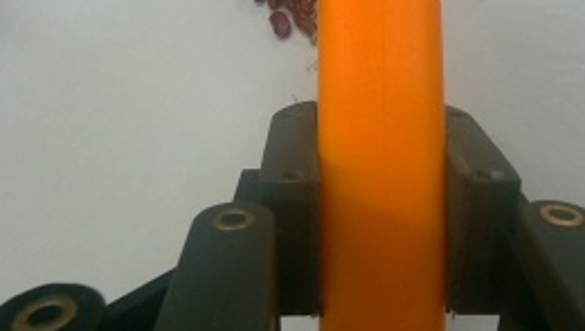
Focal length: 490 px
pixel (160, 181) range from camera	22.7 centimeters.
pixel (466, 84) or pixel (259, 75) in front	Pixel (466, 84).
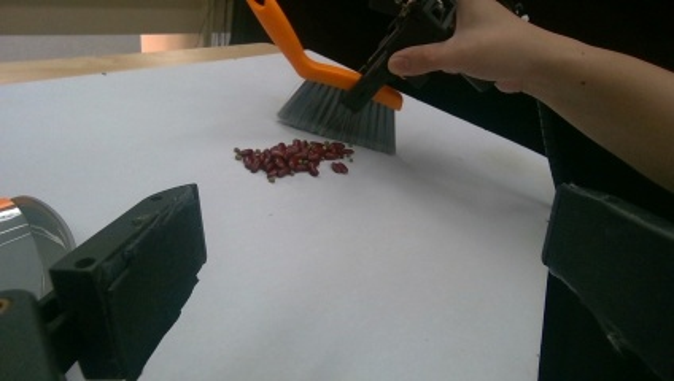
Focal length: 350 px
pixel (600, 103) range from camera	28.9 centimeters.
pixel (162, 72) or pixel (436, 353) in front	Pixel (436, 353).
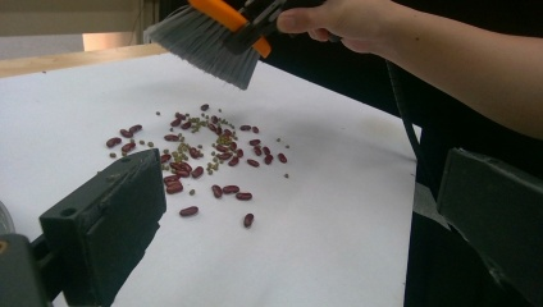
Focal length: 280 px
pixel (407, 289) range from camera	23.4 centimeters.
pixel (51, 96) or pixel (71, 151) in front	Pixel (71, 151).
